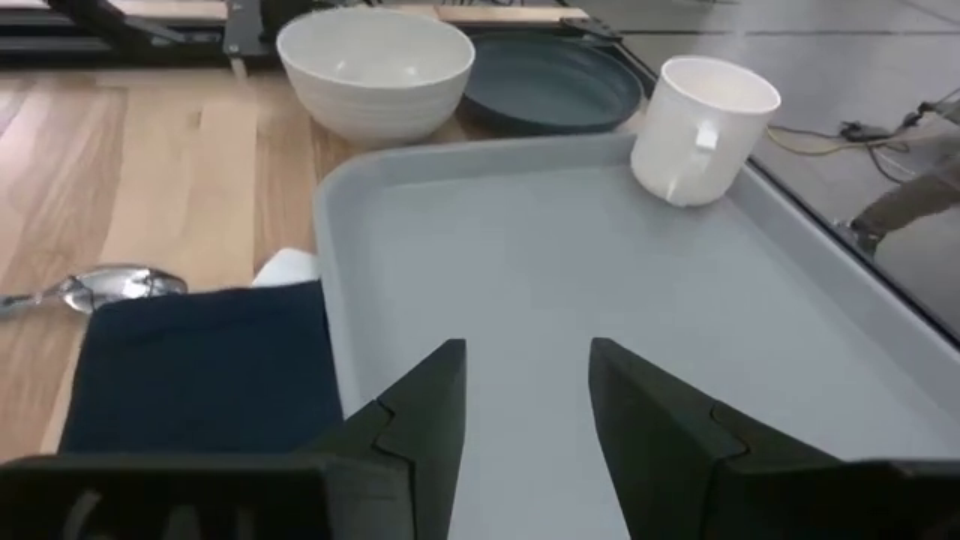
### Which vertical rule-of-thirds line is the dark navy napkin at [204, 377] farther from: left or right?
Right.

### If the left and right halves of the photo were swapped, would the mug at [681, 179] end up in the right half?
No.

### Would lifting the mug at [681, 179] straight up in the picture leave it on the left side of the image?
No.

